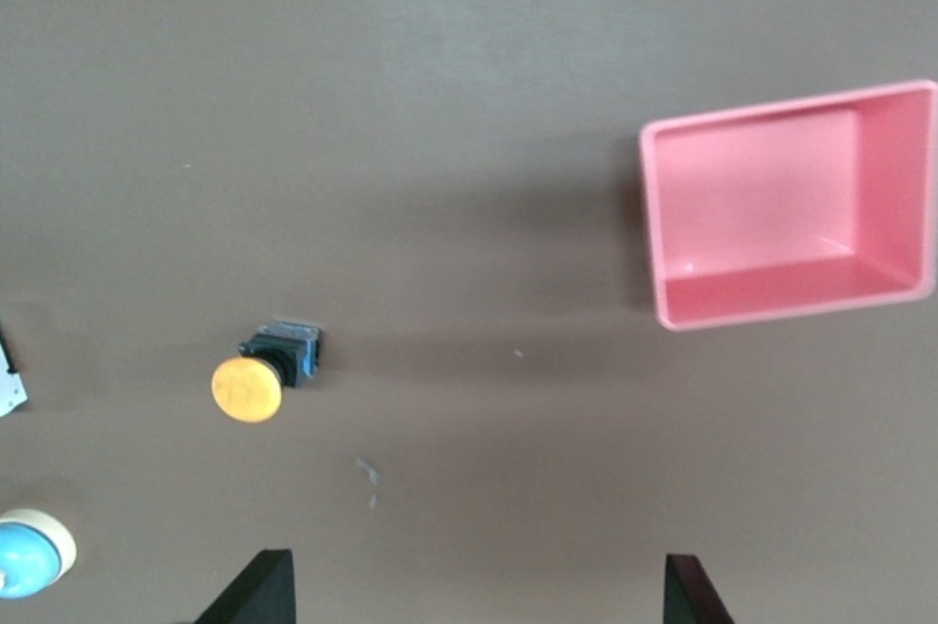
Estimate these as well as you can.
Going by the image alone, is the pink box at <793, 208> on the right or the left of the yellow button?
right
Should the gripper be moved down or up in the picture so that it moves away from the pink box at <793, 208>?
down
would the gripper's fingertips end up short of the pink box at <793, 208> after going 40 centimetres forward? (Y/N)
N
